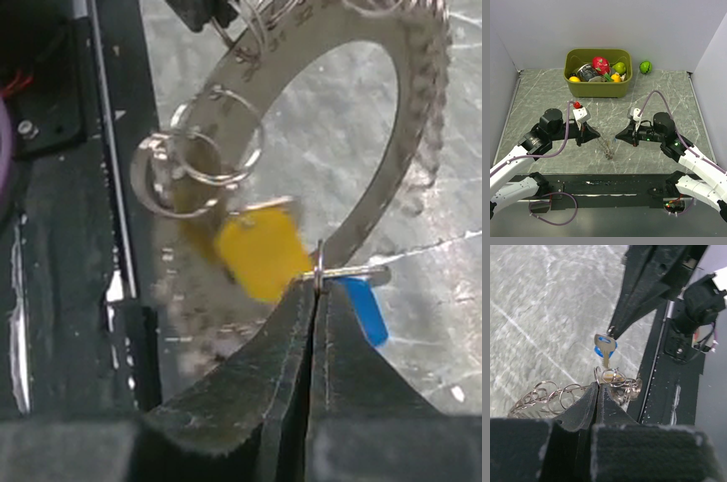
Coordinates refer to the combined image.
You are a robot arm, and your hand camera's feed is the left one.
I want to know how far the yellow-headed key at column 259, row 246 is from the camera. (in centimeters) It's about 18.3 centimeters away.
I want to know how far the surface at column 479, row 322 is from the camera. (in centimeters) It's about 35.0 centimeters away.
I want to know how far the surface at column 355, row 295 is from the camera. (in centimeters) It's about 15.0 centimeters away.
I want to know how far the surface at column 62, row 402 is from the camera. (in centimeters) It's about 39.6 centimeters away.
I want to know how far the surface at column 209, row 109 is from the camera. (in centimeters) It's about 16.7 centimeters away.
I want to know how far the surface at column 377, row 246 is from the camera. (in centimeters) It's about 38.4 centimeters away.
